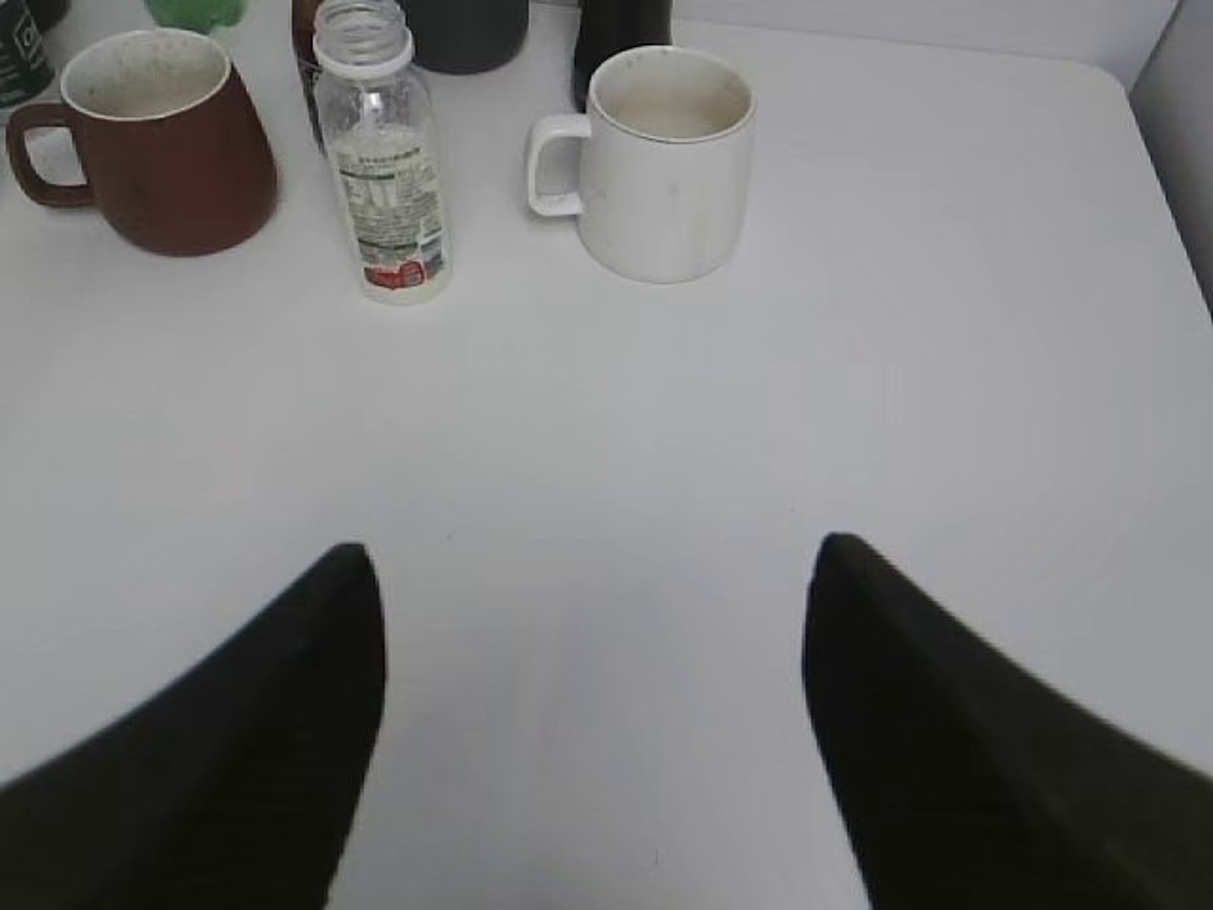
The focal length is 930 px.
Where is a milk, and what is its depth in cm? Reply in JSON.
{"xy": [381, 152], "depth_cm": 39.4}
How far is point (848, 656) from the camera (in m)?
0.10
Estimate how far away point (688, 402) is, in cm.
43.7
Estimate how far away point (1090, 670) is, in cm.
36.5
